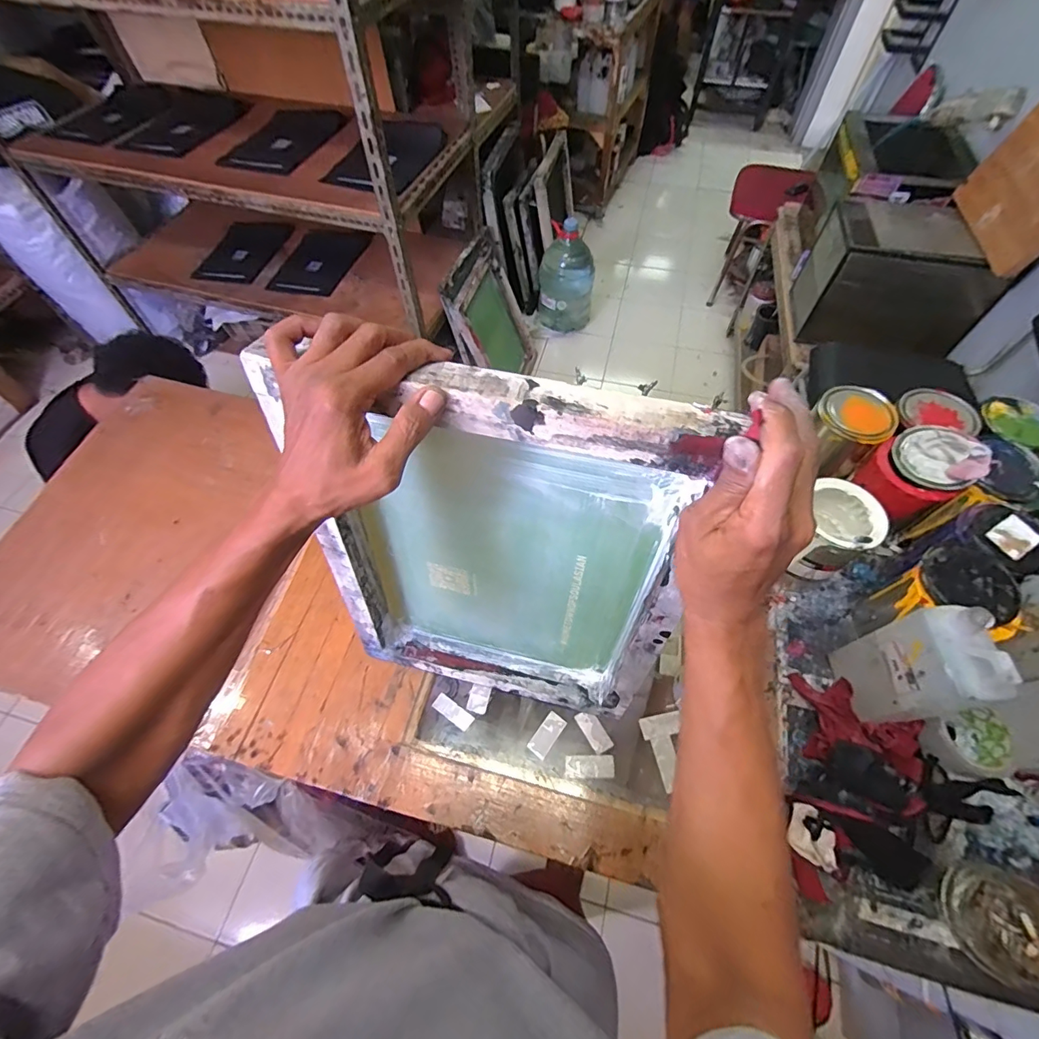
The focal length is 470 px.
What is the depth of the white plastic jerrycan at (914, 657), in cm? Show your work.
Edge pixels: (852, 703), (1014, 662)
True span ≈ 19.0 cm
Span in the image = √((1014 - 852)² + (703 - 662)²) = 167 px
Depth = focal length · true span / span in the image = 470 · 19.0 / 167 = 53.5 cm
